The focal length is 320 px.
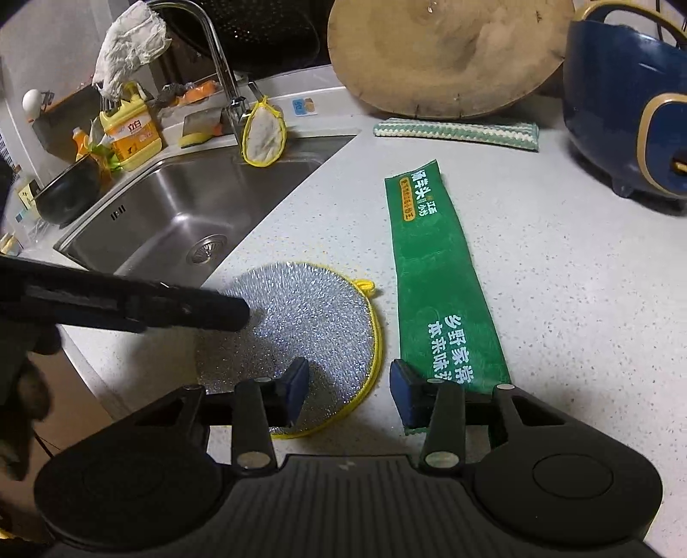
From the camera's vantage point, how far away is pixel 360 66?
42.8 cm

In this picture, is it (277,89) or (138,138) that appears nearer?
(277,89)

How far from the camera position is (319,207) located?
1.037 feet

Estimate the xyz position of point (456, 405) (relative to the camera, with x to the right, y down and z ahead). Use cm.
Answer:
(2.9, 3.1, 8.0)

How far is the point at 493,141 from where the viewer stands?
1.160 feet

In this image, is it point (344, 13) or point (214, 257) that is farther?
point (214, 257)

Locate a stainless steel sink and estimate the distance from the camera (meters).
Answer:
[180, 215], 0.813 meters

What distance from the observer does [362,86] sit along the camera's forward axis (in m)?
0.447

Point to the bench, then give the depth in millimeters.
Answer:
(558, 266), 201 millimeters

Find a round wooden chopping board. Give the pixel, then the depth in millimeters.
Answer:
(447, 56), 349 millimeters

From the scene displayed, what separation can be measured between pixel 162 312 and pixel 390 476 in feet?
0.403

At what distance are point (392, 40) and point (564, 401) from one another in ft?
1.644

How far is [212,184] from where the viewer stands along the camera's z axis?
70.1cm

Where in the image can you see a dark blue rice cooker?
[623, 107]

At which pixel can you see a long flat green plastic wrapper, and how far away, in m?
[434,275], 0.196 m

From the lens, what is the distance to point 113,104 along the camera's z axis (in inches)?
15.02

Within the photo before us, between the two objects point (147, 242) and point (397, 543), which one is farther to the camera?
point (147, 242)

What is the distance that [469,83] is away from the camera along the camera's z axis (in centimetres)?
35.3

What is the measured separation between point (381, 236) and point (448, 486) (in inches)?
9.03

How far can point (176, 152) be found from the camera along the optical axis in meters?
0.726

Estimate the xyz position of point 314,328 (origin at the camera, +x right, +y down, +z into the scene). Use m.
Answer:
(-0.018, 0.020, 0.167)
